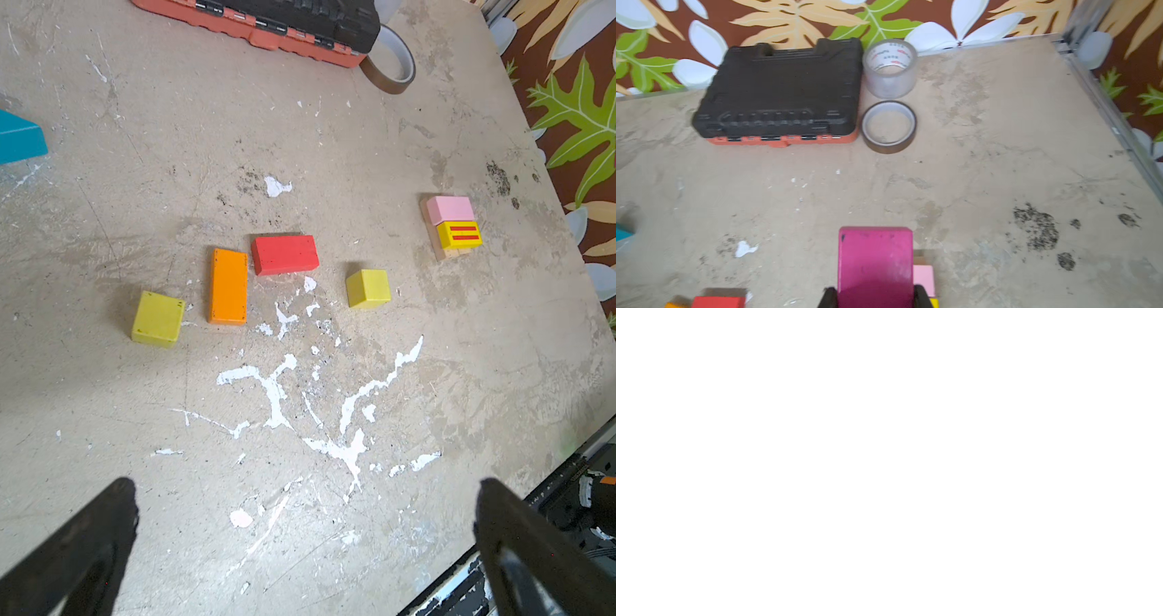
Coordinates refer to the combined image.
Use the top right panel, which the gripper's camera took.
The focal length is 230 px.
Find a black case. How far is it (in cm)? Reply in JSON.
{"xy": [777, 91], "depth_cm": 37.0}
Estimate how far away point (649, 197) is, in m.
0.376
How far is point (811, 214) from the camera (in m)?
0.330
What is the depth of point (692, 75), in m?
0.510
